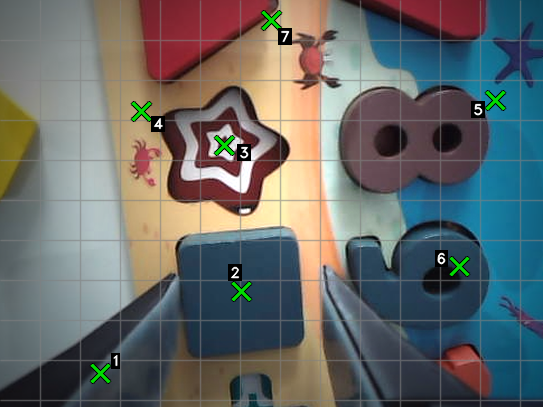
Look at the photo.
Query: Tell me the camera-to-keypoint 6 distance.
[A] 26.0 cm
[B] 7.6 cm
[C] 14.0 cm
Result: C
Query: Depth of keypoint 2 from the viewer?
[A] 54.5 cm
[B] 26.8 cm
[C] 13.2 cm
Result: C
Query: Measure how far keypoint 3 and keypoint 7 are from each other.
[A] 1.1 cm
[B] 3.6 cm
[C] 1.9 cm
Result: B
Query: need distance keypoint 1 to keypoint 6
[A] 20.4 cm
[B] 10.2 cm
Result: B
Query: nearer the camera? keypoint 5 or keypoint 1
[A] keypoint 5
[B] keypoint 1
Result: B
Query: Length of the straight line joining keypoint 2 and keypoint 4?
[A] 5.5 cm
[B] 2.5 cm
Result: A
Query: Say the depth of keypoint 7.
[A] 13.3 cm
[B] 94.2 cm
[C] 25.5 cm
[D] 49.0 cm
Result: A
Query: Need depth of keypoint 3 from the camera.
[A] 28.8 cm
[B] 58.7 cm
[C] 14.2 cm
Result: C
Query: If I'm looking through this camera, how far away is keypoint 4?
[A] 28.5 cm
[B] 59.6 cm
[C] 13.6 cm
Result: C
